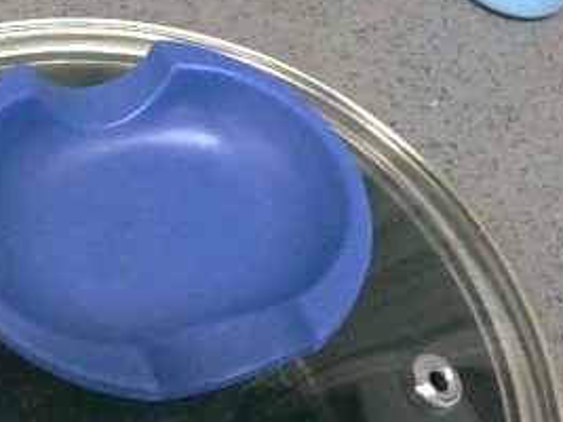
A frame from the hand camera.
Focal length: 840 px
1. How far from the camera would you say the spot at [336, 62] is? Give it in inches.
13.8 in
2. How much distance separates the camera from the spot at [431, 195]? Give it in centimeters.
19.2 cm
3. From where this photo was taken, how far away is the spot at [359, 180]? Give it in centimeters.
12.8 cm
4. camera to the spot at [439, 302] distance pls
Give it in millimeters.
179 mm
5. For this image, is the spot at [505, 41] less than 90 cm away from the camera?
yes
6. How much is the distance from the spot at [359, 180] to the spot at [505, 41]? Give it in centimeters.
28.3 cm
